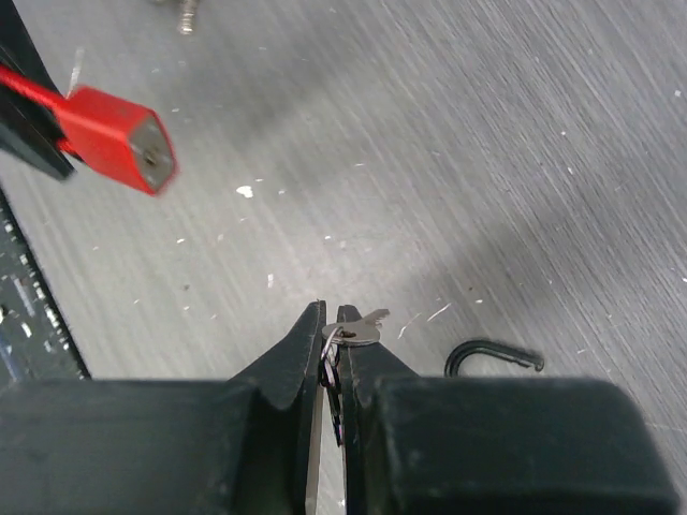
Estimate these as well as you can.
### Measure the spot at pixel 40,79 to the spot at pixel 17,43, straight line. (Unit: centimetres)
approximately 1.4 cm

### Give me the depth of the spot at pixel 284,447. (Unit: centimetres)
approximately 5.4 cm

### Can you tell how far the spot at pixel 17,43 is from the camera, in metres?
approximately 0.158 m

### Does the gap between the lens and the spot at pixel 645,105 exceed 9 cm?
yes

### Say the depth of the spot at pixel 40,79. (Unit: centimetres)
approximately 16.8 cm

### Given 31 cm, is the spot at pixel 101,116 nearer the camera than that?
yes

